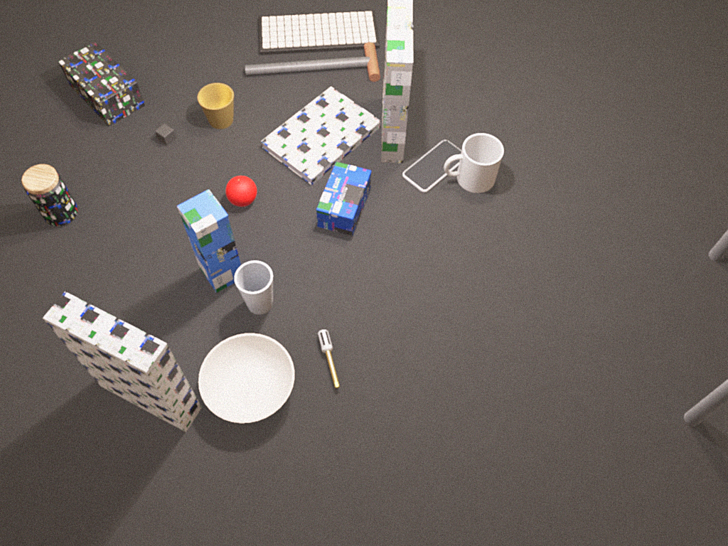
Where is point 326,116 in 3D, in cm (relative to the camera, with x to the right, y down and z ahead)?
(-8.7, -36.4, 162.3)

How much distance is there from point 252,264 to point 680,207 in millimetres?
940

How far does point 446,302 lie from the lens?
4.615 feet

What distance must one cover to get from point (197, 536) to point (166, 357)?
33.5cm

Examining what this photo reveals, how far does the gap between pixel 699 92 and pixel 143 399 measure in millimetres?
1462

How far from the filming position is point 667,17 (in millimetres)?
1846

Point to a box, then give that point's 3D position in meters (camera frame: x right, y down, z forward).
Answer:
(125, 360), at (-0.351, 0.129, 1.027)

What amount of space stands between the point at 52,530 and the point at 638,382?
3.544ft

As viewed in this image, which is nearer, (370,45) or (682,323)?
(682,323)

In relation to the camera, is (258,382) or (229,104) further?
(229,104)

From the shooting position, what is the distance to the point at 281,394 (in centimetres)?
128.0

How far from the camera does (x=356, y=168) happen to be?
1.495 metres

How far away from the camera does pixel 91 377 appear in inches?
51.77

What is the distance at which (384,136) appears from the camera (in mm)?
1509

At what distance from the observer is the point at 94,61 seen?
5.334 ft

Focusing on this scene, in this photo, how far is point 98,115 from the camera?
164.0 centimetres

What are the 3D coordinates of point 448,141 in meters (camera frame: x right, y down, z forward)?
(0.194, -0.302, 1.608)

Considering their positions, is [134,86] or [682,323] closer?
[682,323]
